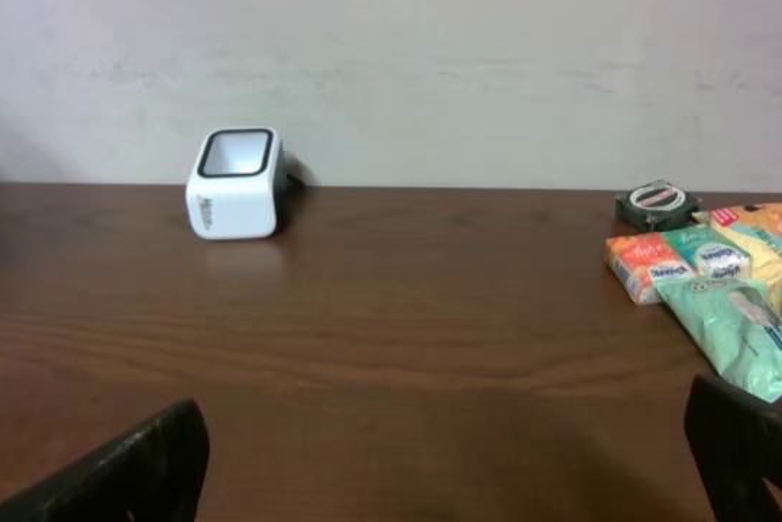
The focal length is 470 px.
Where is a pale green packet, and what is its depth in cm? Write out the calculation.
Pixel: (763, 357)
Edges: (713, 364), (773, 312)
Size in the image = sqrt((773 - 713)^2 + (364 - 312)^2) = 79 px
True size ≈ 5.5 cm
Distance = focal length * true size / size in the image = 470 * 5.5 / 79 = 32.7 cm
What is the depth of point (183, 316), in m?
0.39
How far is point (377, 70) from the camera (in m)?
0.54
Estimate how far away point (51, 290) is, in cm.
42.4
